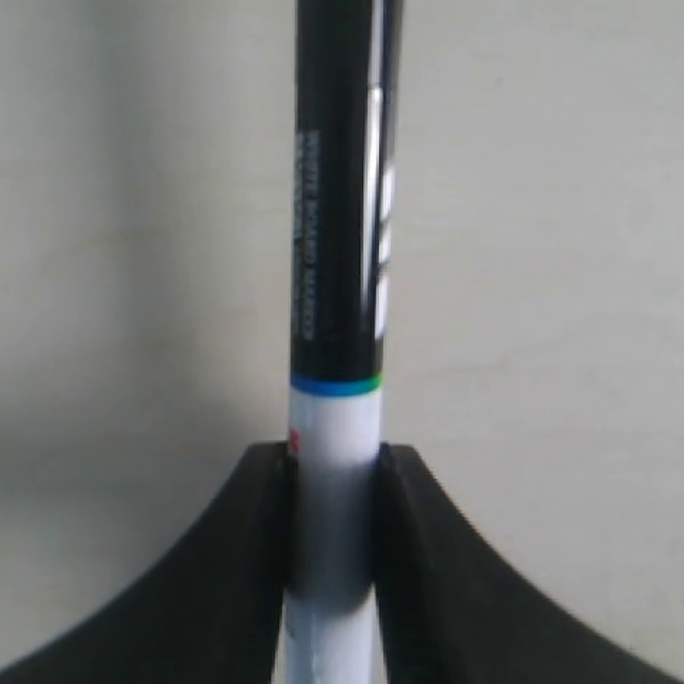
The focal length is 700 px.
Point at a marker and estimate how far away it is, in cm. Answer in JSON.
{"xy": [348, 43], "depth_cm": 8.9}
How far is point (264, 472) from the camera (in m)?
0.102
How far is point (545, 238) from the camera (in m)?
0.129
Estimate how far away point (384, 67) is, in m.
0.091
